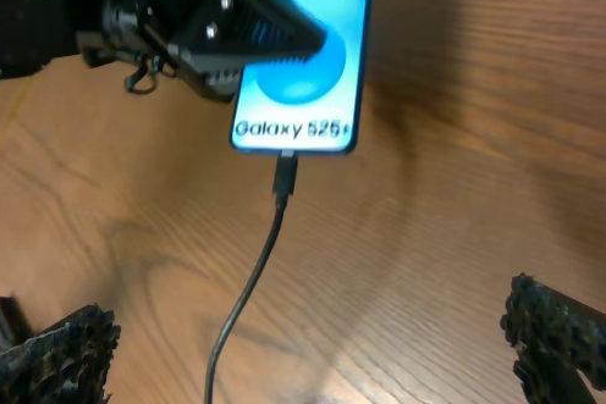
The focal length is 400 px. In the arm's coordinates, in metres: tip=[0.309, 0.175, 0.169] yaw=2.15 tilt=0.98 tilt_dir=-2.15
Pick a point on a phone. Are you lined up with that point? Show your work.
Phone: pixel (301, 97)
Where the gripper would land if lowered vertically: (451, 351)
Error right in the image ≈ -0.041 m
Error up in the image ≈ 0.132 m
Image right, in the arm's axes = (cos(yaw), sin(yaw)) = (cos(2.15), sin(2.15)) = (-0.547, 0.837)
Image up, in the arm's axes = (-sin(yaw), cos(yaw)) = (-0.837, -0.547)
Move = error right × image right + error up × image up = -0.041 × (-0.547, 0.837) + 0.132 × (-0.837, -0.547) = (-0.088, -0.107) m
New position = tip + move = (0.309, 0.175) + (-0.088, -0.107) = (0.221, 0.068) m
Length of the move = √((-0.088)² + (-0.107)²) = 0.139 m
Lined up (within 0.02 m)? 0.139 ≥ 0.02, so no
